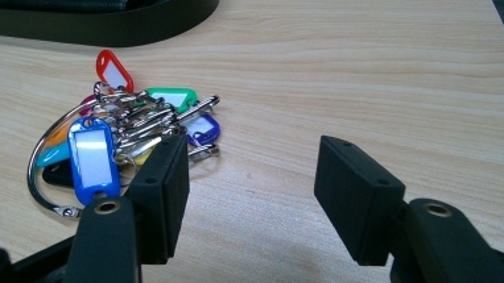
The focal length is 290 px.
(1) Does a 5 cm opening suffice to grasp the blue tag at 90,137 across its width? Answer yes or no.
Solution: Yes
